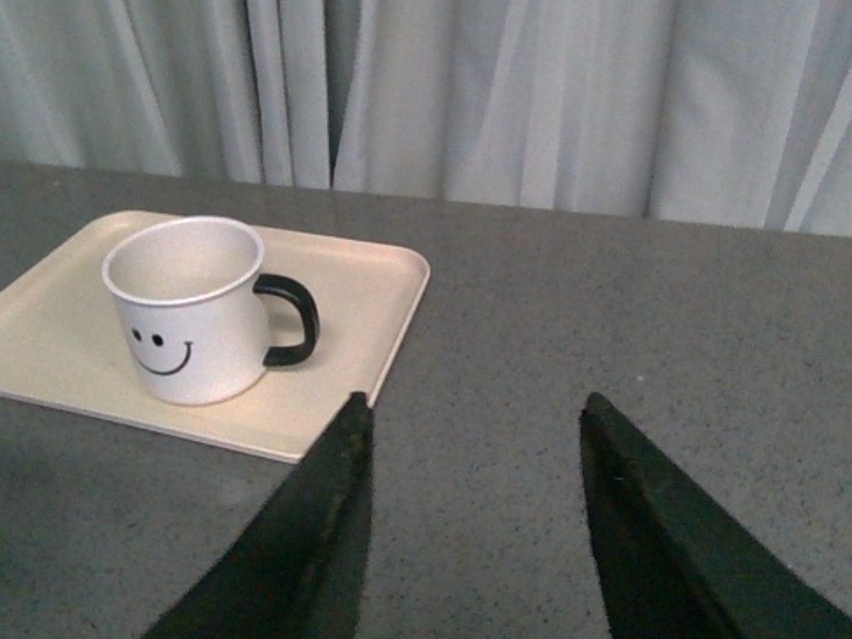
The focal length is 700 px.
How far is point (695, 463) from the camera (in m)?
0.397
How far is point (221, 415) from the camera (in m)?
0.432
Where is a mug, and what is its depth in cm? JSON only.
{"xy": [184, 279], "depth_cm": 46.2}
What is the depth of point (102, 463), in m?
0.400
